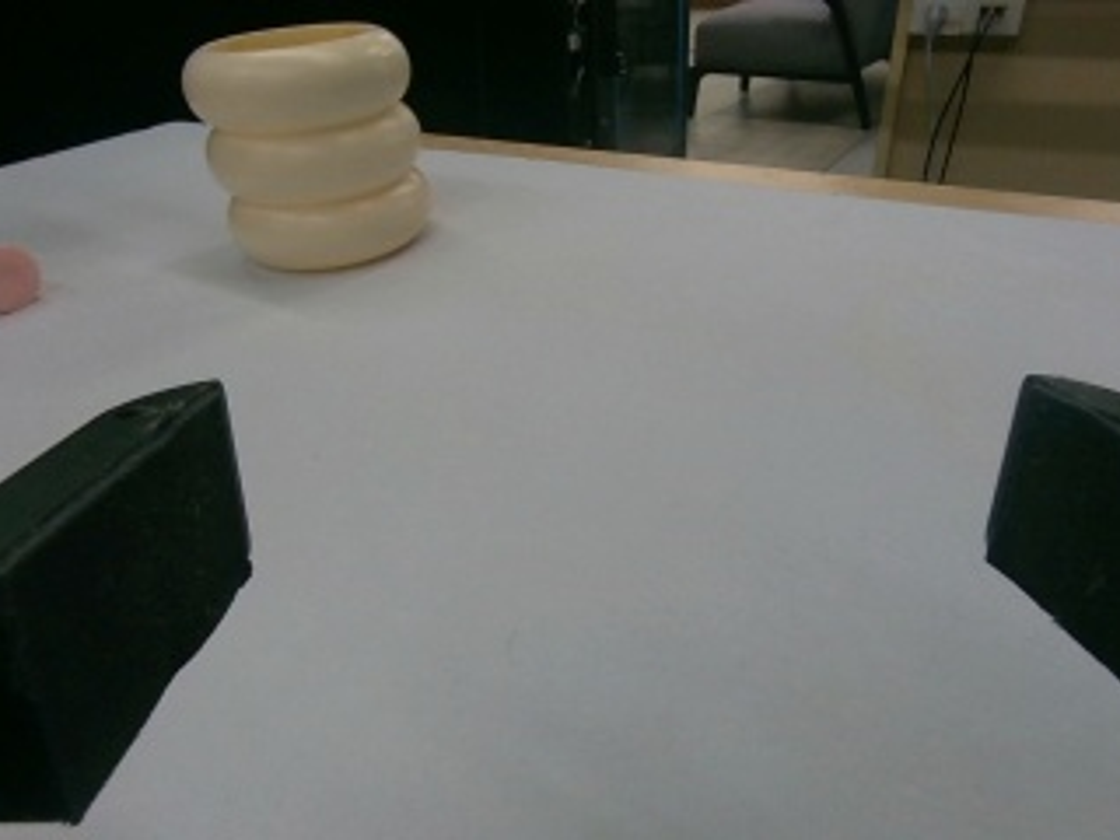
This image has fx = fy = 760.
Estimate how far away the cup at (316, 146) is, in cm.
35.3
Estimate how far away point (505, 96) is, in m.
1.486
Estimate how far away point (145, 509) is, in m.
0.070
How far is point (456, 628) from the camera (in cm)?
18.1
